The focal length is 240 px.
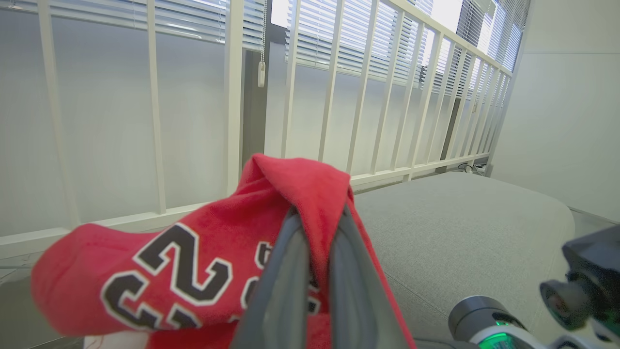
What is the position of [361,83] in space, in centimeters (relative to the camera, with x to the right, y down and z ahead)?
(23.8, -39.2, 110.6)

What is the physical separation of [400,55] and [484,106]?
1.573 m

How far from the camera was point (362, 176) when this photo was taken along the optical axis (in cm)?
127.1

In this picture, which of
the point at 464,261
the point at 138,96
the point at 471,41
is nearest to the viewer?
the point at 464,261

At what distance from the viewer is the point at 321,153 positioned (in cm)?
98.8

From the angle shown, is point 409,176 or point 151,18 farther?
point 409,176

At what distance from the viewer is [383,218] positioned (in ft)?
1.967

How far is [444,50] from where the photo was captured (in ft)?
5.119

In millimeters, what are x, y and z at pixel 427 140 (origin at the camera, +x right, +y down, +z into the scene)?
(899, -203, 1801)

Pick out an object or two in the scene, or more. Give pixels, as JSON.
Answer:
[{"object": "clothing", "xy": [193, 262]}]

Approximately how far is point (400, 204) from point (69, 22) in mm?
1039

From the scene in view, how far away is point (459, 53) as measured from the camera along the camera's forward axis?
1.701 m

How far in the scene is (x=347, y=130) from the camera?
1.276 meters

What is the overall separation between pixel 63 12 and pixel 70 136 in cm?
33.8

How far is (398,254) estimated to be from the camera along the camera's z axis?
484mm

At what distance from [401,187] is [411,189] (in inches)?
1.37

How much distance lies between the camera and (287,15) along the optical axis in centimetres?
87.4

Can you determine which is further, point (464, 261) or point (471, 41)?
point (471, 41)
